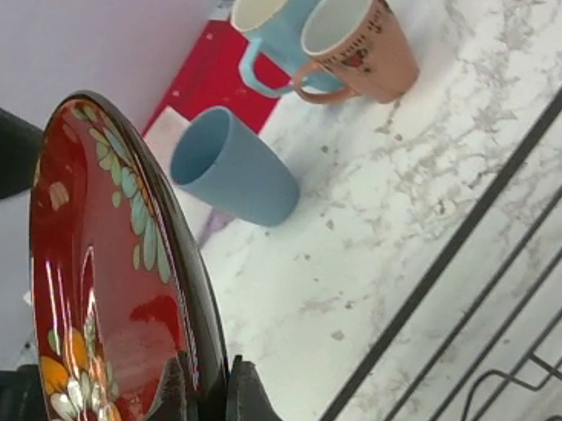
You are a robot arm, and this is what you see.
Input: Estimate the light-blue cup at <222, 166>'s real width, not how big it looks in the image. Give it in meters. Number only.
Output: 0.068
Input: Is it the red floral plate or the salmon-pink mug that's closer to the camera?
Output: red floral plate
Input: How long is the light-blue cup at <222, 166> please in meters? Number only.
Output: 0.119
Input: Find the distance between the red floral plate at <103, 280> and the light-blue cup at <222, 166>. Give it in meters. Number only.
Output: 0.304
